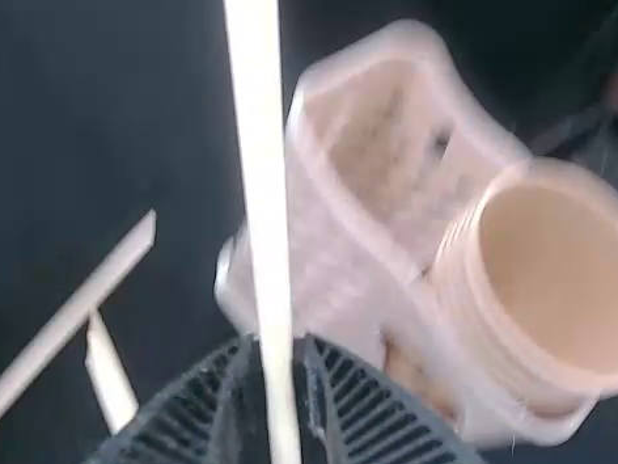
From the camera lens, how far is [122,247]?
1.077ft

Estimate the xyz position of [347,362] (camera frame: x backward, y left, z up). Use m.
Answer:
(-0.117, -0.008, -0.026)

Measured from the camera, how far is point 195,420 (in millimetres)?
99

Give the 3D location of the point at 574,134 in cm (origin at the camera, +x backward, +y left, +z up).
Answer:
(-72.0, -32.7, 12.0)

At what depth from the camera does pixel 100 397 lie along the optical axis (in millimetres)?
297

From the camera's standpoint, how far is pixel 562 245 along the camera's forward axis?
0.764 ft

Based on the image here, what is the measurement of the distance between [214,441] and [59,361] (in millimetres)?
233

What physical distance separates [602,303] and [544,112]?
434 mm

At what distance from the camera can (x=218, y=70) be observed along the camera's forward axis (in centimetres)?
38.7

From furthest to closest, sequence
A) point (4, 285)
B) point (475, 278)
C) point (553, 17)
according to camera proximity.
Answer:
1. point (553, 17)
2. point (4, 285)
3. point (475, 278)

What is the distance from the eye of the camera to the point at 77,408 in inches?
11.52

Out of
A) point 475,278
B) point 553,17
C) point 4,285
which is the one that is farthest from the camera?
point 553,17

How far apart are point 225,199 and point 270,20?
25.9 centimetres

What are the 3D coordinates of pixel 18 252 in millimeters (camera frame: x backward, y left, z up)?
(-314, 149, -11)

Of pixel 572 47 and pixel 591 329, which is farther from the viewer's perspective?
pixel 572 47

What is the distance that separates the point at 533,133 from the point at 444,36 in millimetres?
208

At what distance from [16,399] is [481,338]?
221 millimetres

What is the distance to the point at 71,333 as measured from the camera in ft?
0.998

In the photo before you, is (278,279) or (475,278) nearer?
(278,279)

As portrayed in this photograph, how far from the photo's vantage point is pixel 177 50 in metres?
0.383

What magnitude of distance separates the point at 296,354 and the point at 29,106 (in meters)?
0.284

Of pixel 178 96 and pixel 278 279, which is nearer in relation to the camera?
pixel 278 279

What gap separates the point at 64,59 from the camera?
1.178ft
